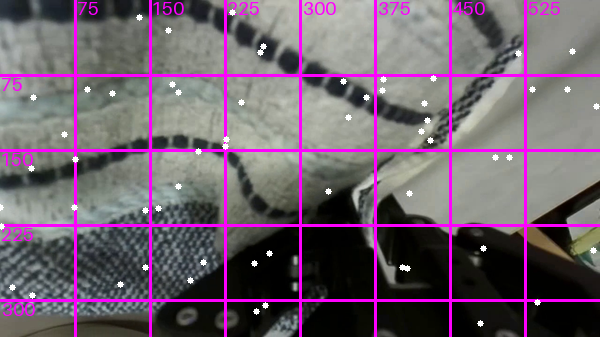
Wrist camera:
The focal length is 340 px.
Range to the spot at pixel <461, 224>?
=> ~0.252m
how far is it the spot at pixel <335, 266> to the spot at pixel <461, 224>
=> ~0.184m
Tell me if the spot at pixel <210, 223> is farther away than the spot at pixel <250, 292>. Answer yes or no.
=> yes
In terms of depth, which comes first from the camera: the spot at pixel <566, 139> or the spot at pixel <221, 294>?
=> the spot at pixel <221, 294>
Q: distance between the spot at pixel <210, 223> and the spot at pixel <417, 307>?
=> ~0.079m
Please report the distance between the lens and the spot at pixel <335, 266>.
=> ~0.102m
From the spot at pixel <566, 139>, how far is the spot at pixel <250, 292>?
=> ~0.223m
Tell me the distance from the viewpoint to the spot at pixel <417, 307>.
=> ~0.088m
